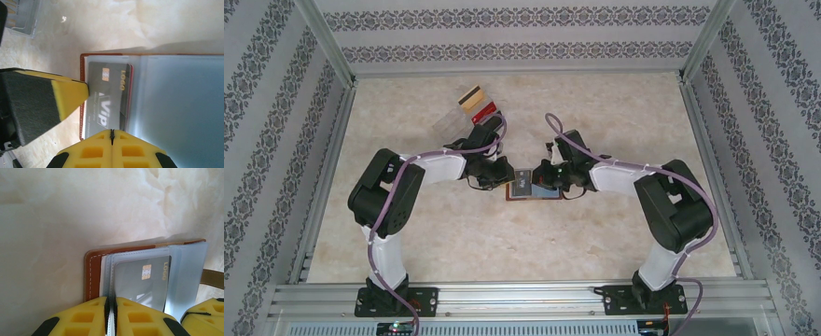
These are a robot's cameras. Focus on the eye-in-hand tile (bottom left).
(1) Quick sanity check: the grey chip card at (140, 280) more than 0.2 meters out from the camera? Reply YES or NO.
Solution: NO
